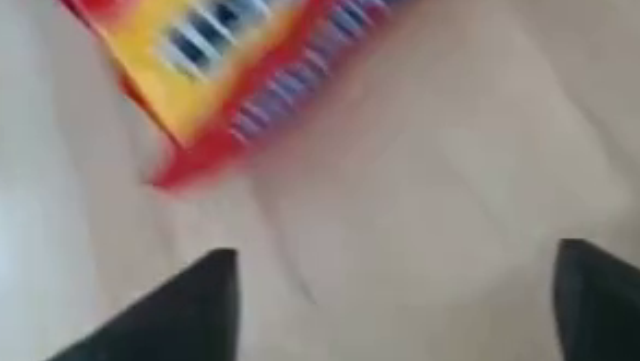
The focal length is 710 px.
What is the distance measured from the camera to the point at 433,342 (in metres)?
0.138

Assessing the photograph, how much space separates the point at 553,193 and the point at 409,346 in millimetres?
40

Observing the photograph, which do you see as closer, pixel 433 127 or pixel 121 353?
pixel 121 353

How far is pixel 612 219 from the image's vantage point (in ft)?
0.421

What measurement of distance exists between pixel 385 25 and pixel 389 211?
0.135 feet

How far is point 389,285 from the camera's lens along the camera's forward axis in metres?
0.143

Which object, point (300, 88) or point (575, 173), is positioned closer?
point (575, 173)

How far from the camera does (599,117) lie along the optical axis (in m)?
0.132

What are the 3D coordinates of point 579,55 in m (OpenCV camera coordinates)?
(0.050, -0.024, 0.136)

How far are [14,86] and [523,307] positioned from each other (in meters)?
0.151

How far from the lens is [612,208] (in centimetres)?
12.9

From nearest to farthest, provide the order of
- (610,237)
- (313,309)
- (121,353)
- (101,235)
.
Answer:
(121,353), (610,237), (313,309), (101,235)

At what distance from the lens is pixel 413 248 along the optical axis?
143 millimetres

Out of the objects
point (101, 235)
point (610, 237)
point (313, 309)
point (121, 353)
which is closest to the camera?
point (121, 353)

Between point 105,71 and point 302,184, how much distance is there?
68 millimetres

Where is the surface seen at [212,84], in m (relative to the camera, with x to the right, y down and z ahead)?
(-0.022, -0.019, 0.143)

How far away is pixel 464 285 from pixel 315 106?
5.1 centimetres

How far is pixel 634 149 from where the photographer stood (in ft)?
0.423

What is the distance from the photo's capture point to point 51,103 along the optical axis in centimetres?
19.4

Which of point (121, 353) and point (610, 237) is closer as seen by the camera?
point (121, 353)

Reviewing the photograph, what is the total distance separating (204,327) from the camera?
0.081 meters

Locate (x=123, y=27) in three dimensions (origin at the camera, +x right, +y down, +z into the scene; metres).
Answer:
(-0.042, -0.033, 0.153)

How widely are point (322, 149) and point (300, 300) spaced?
0.033 m
